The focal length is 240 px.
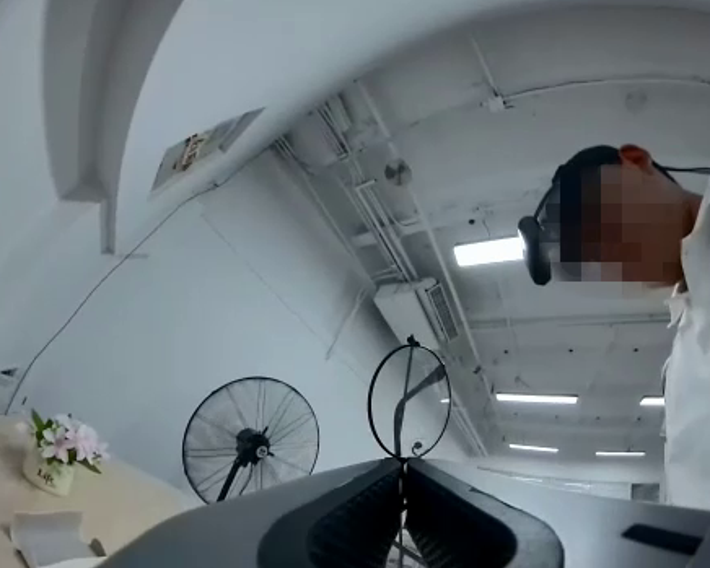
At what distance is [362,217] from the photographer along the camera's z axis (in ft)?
8.12

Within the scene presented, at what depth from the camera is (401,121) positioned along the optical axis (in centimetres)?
173.0

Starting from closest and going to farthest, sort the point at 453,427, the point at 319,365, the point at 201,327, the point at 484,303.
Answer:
1. the point at 201,327
2. the point at 319,365
3. the point at 484,303
4. the point at 453,427

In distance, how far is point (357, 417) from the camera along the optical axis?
2586 millimetres

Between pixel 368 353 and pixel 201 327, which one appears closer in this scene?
pixel 201 327

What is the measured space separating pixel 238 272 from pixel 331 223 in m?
1.11

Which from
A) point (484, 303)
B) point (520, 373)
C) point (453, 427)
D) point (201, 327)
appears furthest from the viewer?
point (453, 427)

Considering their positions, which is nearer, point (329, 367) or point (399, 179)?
point (399, 179)

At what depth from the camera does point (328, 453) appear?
7.158ft

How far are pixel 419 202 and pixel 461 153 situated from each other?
0.52m

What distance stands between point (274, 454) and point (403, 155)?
2377mm

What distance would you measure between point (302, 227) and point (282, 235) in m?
0.25

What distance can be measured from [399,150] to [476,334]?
2.82 metres

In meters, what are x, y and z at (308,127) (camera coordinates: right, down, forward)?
(-0.417, -1.330, 2.011)

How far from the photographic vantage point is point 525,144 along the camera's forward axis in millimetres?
1497

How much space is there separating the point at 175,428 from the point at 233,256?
4.291 feet

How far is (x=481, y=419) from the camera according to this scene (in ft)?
16.25

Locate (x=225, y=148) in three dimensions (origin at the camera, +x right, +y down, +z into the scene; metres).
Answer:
(-0.790, -0.832, 1.406)

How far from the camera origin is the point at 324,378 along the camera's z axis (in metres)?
2.37

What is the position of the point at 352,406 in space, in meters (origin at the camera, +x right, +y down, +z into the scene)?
(-0.059, 1.371, 2.561)

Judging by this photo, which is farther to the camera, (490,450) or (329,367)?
(490,450)

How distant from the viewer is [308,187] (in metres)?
2.42

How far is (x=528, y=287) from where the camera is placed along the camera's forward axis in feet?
7.93
